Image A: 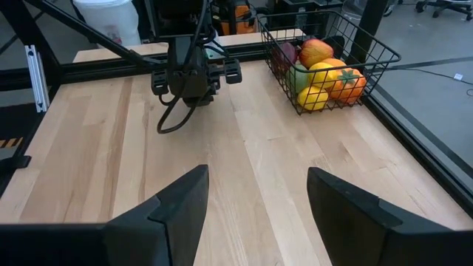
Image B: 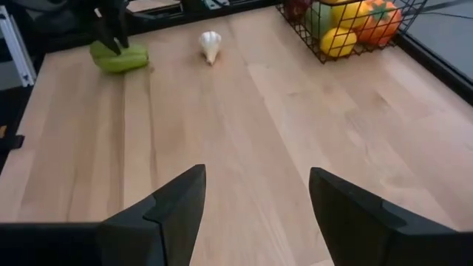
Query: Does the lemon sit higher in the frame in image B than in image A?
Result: yes
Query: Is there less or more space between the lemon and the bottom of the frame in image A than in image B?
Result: less
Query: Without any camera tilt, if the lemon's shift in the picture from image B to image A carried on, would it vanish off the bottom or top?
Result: bottom
